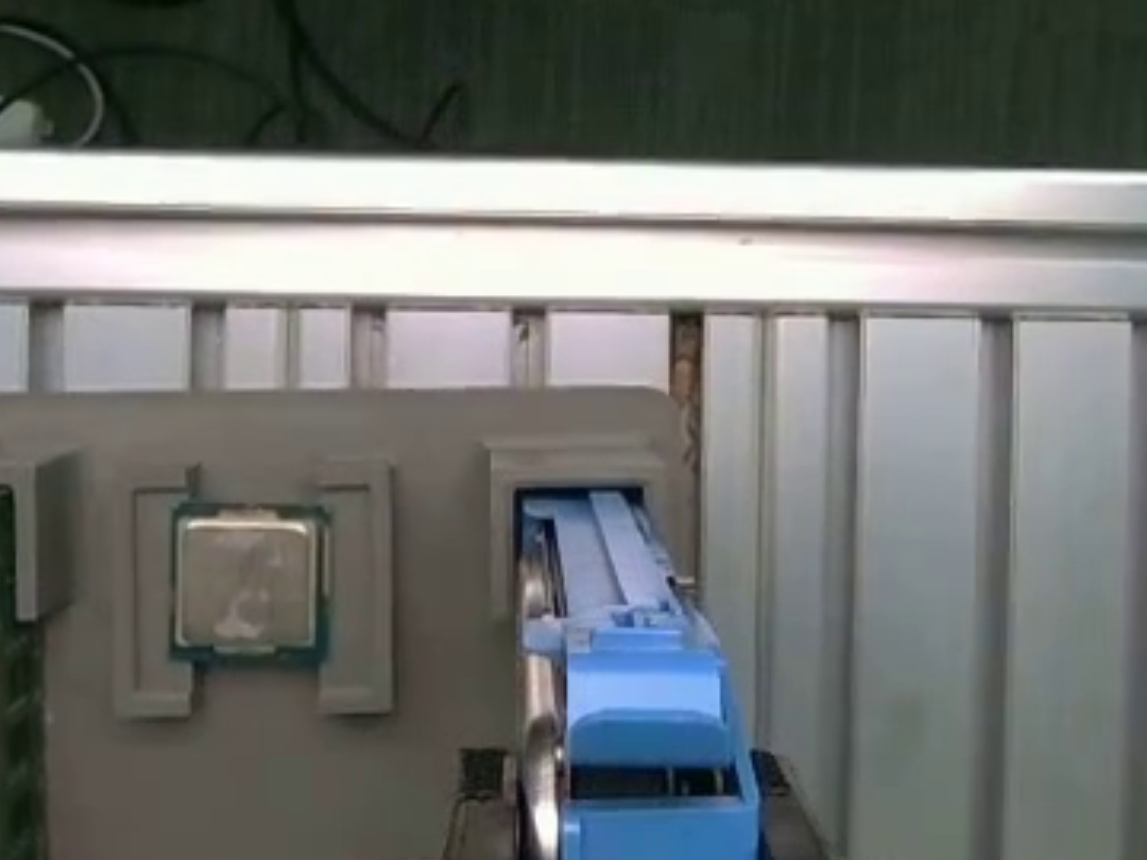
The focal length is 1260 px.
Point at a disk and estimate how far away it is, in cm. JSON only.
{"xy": [635, 708], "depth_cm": 13.7}
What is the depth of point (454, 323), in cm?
31.6
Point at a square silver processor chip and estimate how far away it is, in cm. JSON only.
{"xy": [246, 587], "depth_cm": 29.3}
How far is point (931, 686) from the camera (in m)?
0.322
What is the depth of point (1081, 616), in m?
0.324
